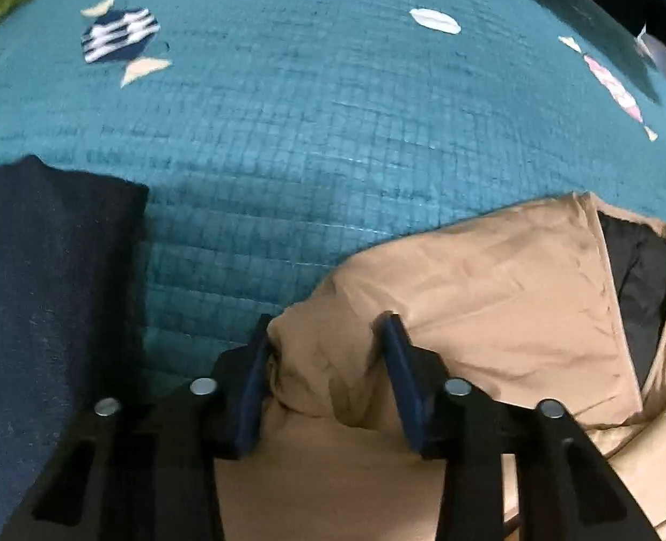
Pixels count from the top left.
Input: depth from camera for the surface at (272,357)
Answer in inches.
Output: 4.2 inches
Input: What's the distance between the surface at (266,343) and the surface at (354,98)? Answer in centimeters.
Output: 13.1 centimeters
